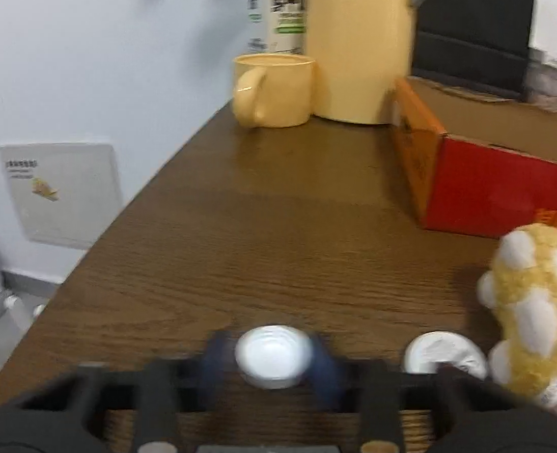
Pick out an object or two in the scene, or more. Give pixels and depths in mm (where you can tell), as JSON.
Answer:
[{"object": "wooden table", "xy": [273, 233], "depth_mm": 252}, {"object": "white round lid", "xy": [446, 358]}, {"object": "small white cap", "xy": [273, 355], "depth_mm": 156}]

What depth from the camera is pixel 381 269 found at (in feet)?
0.729

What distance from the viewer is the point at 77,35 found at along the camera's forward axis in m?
0.687

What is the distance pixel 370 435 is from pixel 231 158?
31.5 centimetres

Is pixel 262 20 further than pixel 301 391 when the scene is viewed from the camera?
Yes

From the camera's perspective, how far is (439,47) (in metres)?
0.511

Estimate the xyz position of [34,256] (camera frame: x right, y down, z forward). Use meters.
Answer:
(-0.815, 0.091, 1.085)

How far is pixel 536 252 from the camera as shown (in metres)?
0.151

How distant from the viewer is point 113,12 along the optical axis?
655mm

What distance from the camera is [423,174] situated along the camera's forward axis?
0.867 ft

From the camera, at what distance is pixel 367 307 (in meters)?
0.197

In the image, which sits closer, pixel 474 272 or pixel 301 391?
pixel 301 391

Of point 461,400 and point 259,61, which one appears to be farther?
point 259,61

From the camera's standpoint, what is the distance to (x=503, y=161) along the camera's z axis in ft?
0.714

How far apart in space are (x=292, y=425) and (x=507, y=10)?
632 mm

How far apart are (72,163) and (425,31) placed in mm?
844

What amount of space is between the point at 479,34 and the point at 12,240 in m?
1.395

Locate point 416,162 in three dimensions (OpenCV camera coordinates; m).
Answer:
(0.112, -0.053, 0.291)
